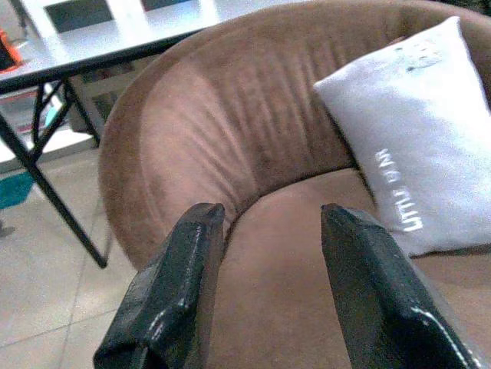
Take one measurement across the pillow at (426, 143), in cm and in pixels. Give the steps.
True size ≈ 37.0 cm
Edges: (384, 47), (473, 247)
Apparent size = sqrt((473 - 384)^2 + (247 - 47)^2) = 219 px
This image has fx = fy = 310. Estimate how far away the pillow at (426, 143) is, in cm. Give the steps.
Depth = focal length * true size / apparent size = 310 * 37.0 / 219 = 52.4 cm
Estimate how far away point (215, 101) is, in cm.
62.3
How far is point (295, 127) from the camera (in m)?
0.680
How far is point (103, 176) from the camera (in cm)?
50.4
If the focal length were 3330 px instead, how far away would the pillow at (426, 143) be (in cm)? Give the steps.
Depth = focal length * true size / apparent size = 3330 * 37.0 / 219 = 562.6 cm
